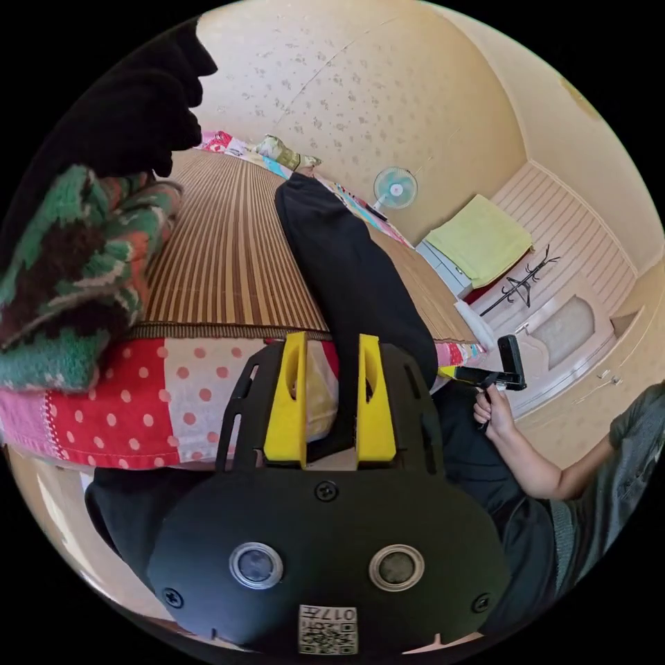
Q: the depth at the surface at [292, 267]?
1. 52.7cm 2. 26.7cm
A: 2
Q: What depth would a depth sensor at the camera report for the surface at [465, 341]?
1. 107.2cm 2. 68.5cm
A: 2
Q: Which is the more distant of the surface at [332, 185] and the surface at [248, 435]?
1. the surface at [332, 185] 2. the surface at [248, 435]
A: 1
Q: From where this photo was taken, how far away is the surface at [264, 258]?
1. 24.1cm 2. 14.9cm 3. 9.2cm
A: 1
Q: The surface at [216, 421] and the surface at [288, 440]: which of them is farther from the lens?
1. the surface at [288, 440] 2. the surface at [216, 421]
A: 2
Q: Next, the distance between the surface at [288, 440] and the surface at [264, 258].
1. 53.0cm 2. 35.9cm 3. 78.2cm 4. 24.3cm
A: 4
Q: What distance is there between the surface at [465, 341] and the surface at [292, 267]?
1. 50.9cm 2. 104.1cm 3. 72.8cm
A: 3
